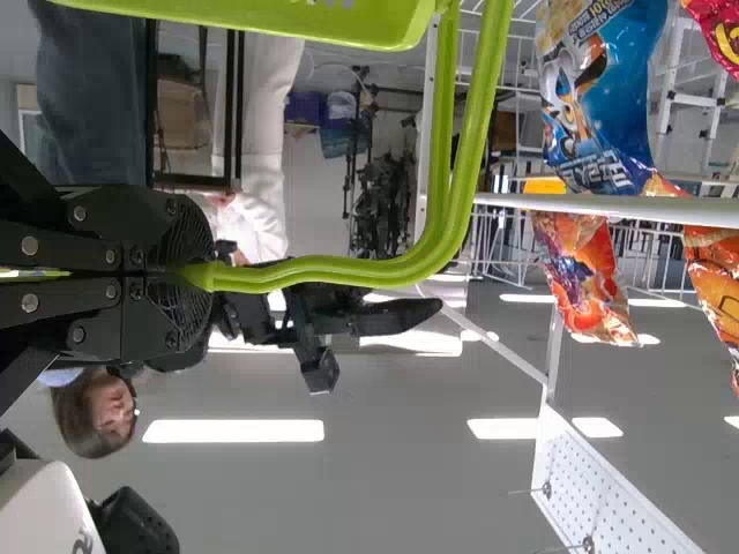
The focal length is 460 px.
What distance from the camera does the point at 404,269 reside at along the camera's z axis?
0.498ft

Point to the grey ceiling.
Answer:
(394, 495)
